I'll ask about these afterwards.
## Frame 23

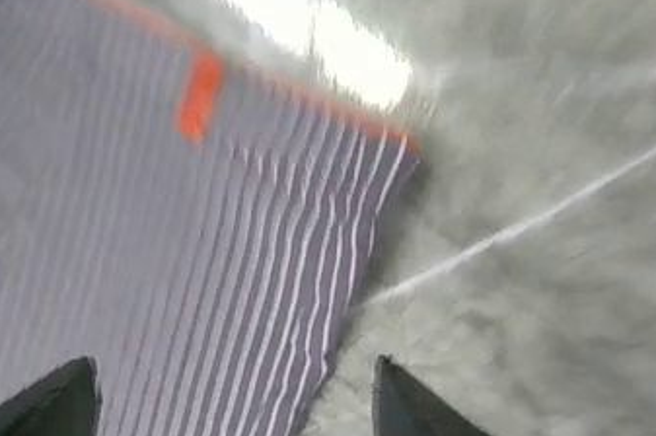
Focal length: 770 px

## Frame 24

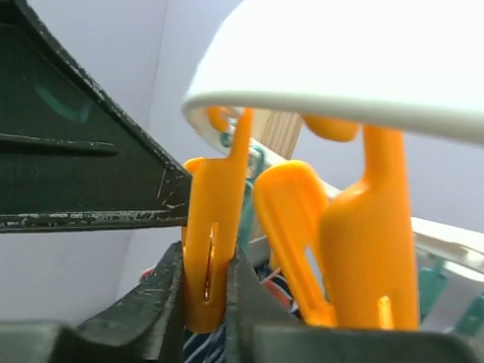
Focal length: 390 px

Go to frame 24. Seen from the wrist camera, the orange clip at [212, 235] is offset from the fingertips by 0.1 in to the right.
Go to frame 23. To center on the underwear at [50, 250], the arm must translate left.
